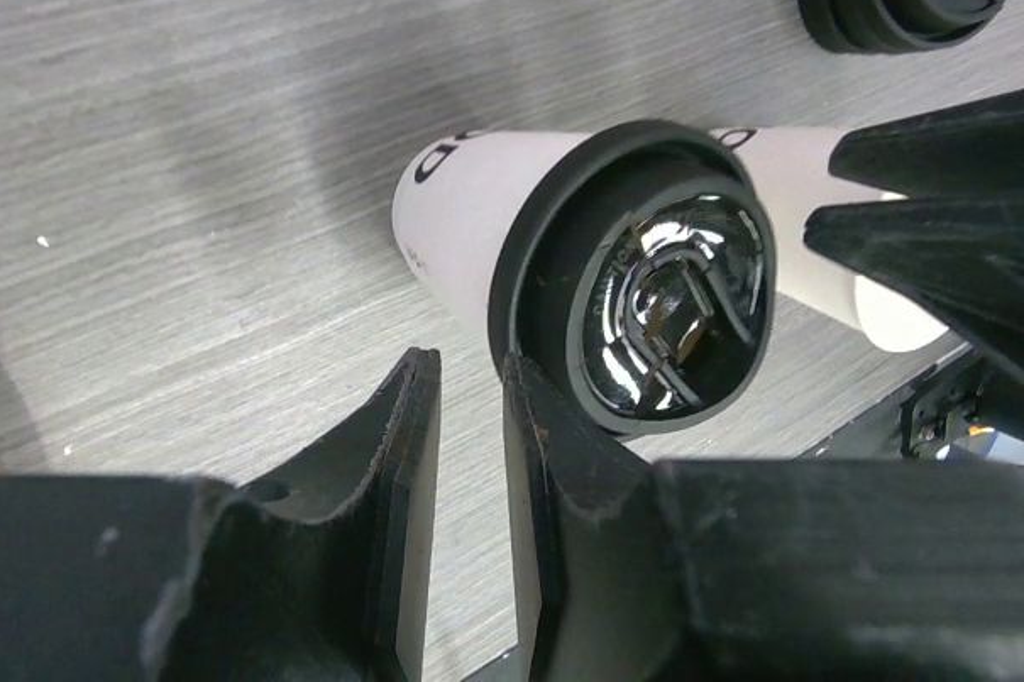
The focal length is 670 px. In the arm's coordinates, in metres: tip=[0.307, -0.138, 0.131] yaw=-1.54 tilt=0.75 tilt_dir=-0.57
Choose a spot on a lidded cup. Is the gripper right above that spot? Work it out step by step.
Lidded cup: at (652, 276)
Going straight down, the gripper lands at: (326, 252)
Error right in the image: about 0.047 m
Error up in the image: about 0.015 m (measured parallel to the ground, though from here the point appears below the landing spot)
Image right, in the arm's axes = (cos(yaw), sin(yaw)) = (cos(-1.54), sin(-1.54)) = (0.031, -1.000)
Image up, in the arm's axes = (-sin(yaw), cos(yaw)) = (1.000, 0.031)
Move = error right * image right + error up * image up = 0.047 * (0.031, -1.000) + 0.015 * (1.000, 0.031) = (0.016, -0.047) m
Goal = tip + move = (0.307, -0.138) + (0.016, -0.047) = (0.323, -0.185) m
Distance to move = sqrt(0.016^2 + (-0.047)^2) = 0.050 m
Lined up (within 0.02 m)? 0.050 >= 0.02, so no
